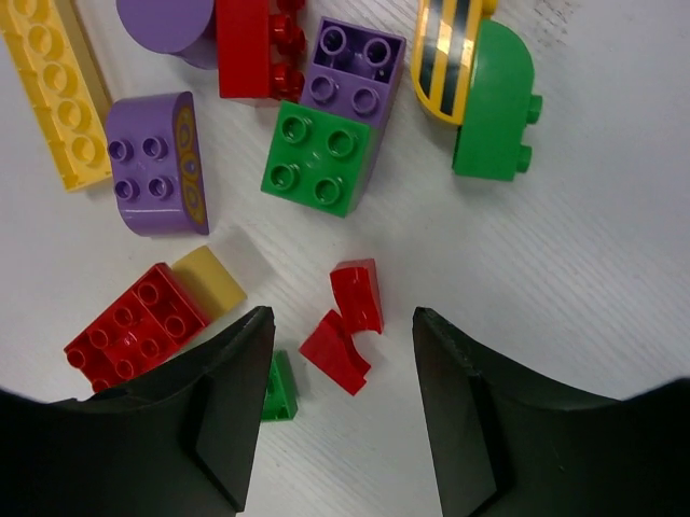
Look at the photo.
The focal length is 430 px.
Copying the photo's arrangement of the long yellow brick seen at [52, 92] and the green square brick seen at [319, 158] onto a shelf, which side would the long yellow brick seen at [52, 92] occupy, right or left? left
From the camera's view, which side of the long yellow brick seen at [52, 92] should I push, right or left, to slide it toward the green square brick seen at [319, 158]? left
